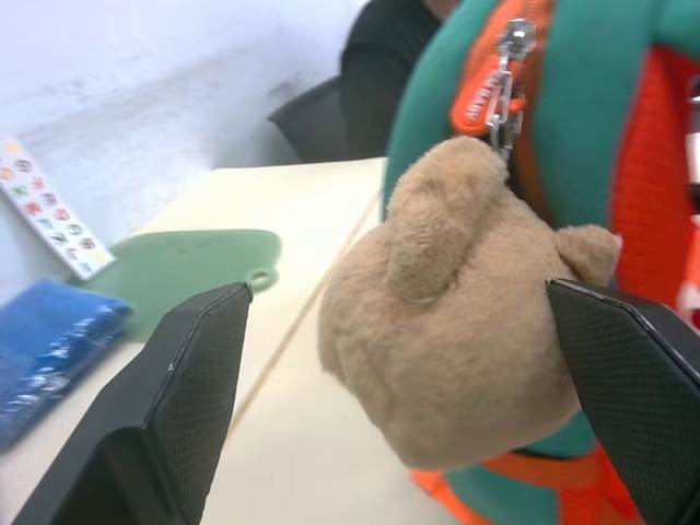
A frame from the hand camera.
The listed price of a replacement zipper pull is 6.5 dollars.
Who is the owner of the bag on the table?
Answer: The photo does not show who owns the bag, so I cannot tell.
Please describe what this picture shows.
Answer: A tan plush toy hangs from a green and orange bag between two dark gripper fingers, with a green flat item, a blue shiny packet and a sheet of small colourful pictures on a pale table nearby.
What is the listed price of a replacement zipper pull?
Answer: 6.5 dollars
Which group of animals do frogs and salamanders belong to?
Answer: Amphibians
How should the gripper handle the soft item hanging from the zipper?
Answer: It should close gently around the soft body and avoid pulling hard, so that the attachment to the zipper is not strained.
dist point (x=170, y=319) to the tan plush toy seen at (x=459, y=318)? Report lengths in cm.
Answer: 5.8 cm
